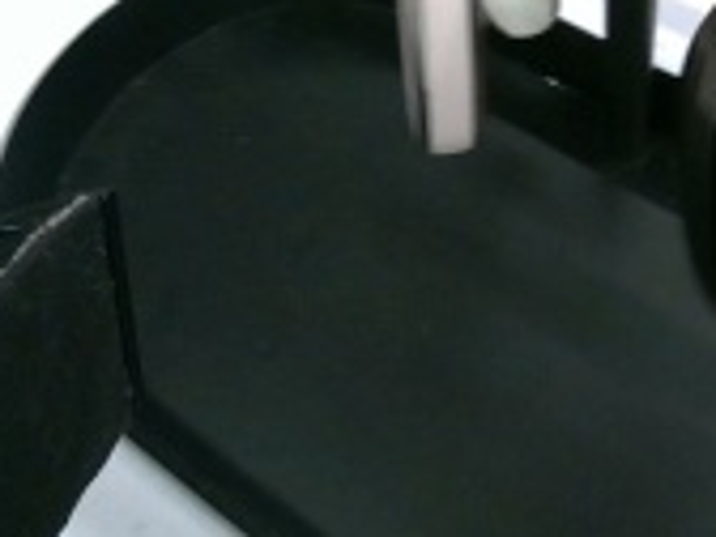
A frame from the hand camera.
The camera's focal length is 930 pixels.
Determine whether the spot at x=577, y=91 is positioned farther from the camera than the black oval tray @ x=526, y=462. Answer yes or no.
Yes.

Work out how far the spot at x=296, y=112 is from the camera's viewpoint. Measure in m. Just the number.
0.290

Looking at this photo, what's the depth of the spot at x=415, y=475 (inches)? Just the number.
9.3

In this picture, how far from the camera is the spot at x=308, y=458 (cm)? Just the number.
24.3

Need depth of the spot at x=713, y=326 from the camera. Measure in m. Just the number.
0.235

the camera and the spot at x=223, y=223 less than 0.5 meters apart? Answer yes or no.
Yes.

